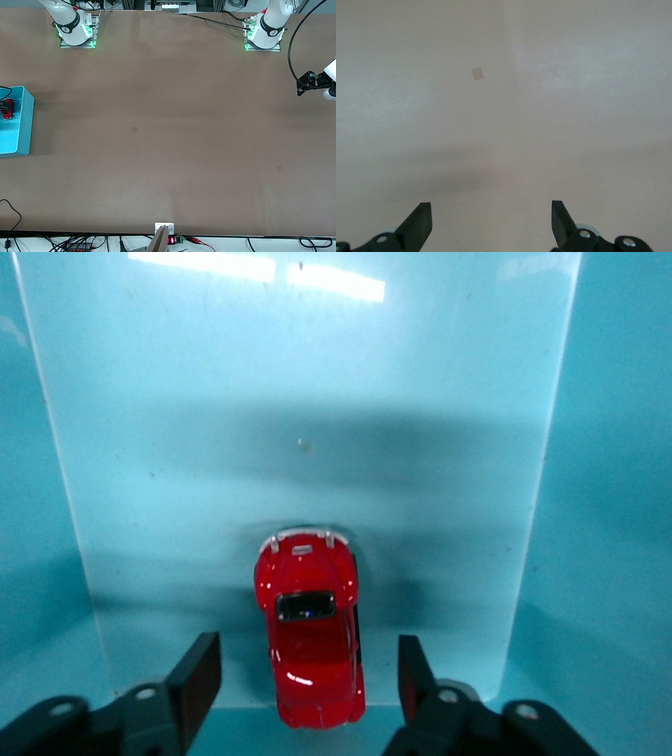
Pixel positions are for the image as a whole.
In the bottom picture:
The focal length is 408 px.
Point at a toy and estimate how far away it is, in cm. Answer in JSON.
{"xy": [311, 636], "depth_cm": 17.7}
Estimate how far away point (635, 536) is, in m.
0.14
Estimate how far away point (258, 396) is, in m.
0.17
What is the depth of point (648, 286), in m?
0.13
